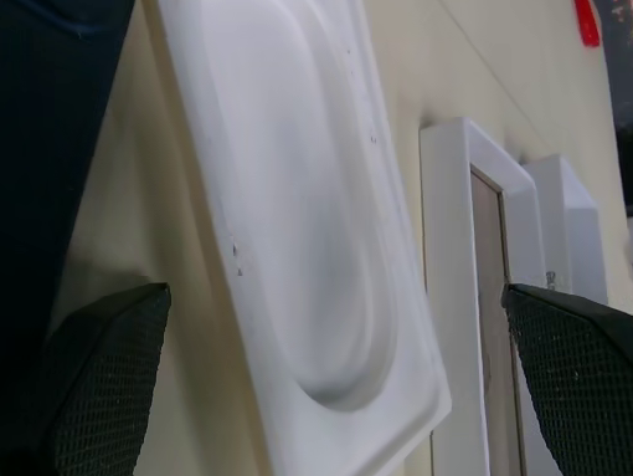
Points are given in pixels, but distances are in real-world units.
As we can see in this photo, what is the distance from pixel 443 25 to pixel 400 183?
12.9cm

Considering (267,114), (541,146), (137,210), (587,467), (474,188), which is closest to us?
(587,467)

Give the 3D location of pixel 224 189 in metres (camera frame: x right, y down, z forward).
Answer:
(-0.021, -0.011, 0.110)

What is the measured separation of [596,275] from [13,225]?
386 mm

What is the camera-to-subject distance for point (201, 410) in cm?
10.6

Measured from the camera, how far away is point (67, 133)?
0.282 ft

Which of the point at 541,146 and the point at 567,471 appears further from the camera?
the point at 541,146

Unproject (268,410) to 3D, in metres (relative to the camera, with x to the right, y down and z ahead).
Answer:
(-0.010, 0.038, 0.106)

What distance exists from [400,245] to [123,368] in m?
0.122

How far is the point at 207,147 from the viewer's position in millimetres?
109

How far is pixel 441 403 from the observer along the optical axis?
0.173 metres

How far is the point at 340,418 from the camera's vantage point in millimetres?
128

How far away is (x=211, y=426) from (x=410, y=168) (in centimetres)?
14.1

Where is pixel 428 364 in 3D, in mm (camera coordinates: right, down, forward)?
(39, 45, 174)

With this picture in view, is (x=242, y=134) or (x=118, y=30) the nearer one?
(x=118, y=30)

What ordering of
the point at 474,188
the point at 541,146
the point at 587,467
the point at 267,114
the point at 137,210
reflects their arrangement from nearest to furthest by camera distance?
the point at 587,467
the point at 137,210
the point at 267,114
the point at 474,188
the point at 541,146

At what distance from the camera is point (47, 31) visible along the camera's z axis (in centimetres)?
8.6

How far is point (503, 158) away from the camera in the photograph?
249 mm

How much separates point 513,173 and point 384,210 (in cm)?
11.8

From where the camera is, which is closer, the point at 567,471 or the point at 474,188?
the point at 567,471

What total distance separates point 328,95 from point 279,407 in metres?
0.106

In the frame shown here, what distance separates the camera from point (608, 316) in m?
0.076

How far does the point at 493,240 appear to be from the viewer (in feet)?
0.876
